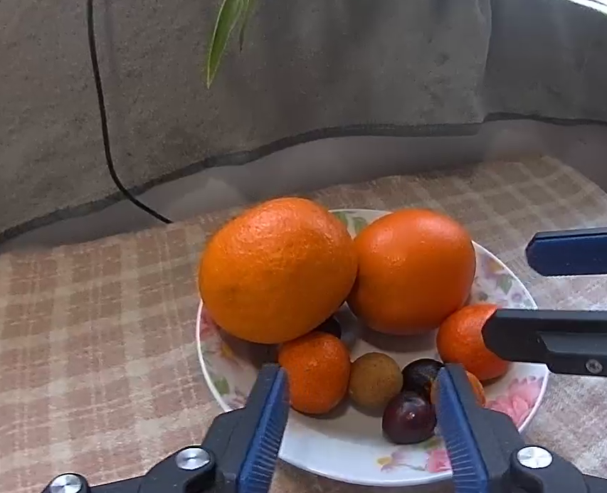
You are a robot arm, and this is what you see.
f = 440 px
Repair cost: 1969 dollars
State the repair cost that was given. The repair cost is 1969 dollars.
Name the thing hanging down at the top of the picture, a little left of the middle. It is a green plant leaf.
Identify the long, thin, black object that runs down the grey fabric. A black cable or cord.
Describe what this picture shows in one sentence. A gripper reaches toward a plate of assorted fruit set on a checkered cloth, with a grey fabric surface behind it.
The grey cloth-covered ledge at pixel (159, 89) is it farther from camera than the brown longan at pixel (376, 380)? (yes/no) Yes
